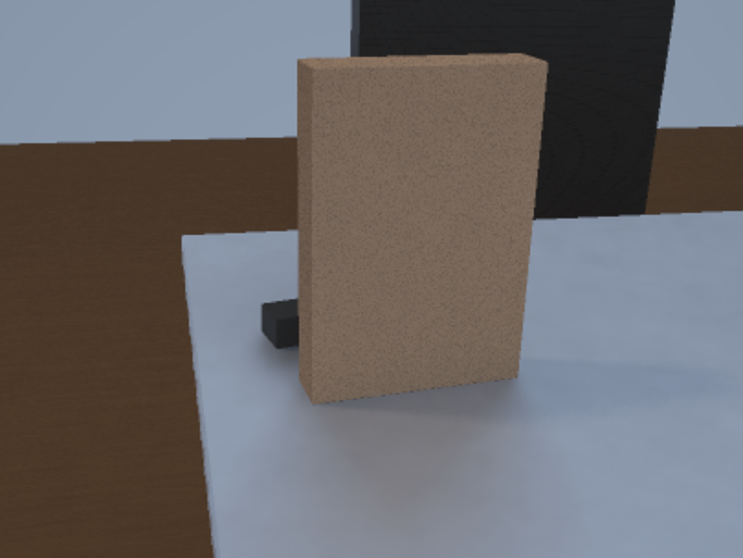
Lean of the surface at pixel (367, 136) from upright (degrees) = 0
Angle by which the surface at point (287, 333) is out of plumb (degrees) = 0
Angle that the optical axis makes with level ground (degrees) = 21
